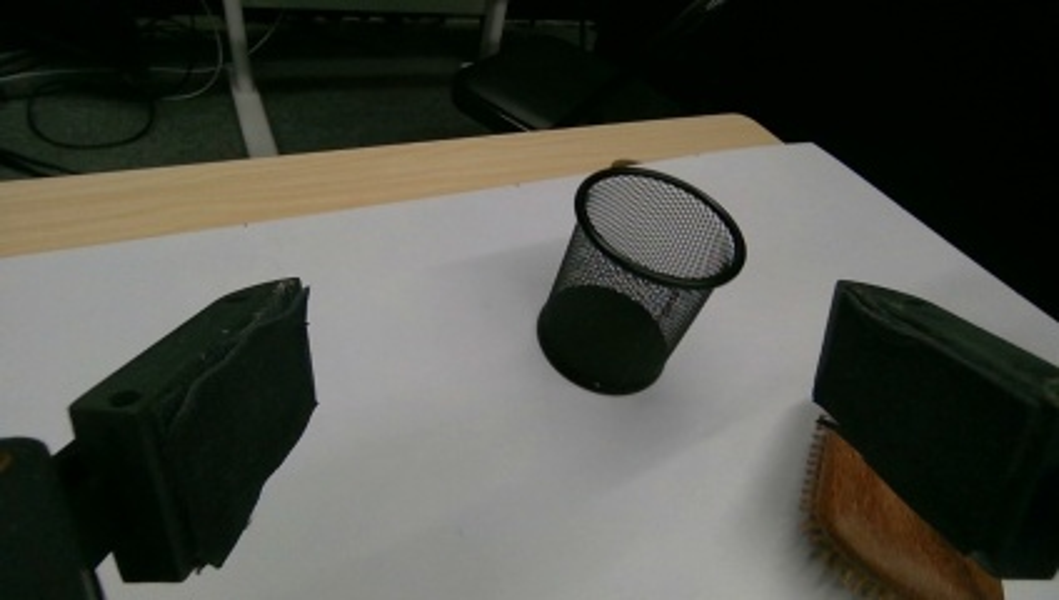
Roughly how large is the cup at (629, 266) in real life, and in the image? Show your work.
Physical size ≈ 12.7 cm
Opposite edges: (555, 365), (691, 186)
Apparent size = √((691 - 555)² + (365 - 186)²) = 225 px
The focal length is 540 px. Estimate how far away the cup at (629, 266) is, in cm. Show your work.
Distance = focal length · physical size / apparent size = 540 · 12.7 / 225 = 30.5 cm
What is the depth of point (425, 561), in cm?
23.5
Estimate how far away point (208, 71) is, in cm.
160.7
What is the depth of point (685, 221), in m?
0.31
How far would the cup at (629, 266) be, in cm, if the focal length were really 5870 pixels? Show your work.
Distance = focal length · physical size / apparent size = 5870 · 12.7 / 225 = 331.3 cm
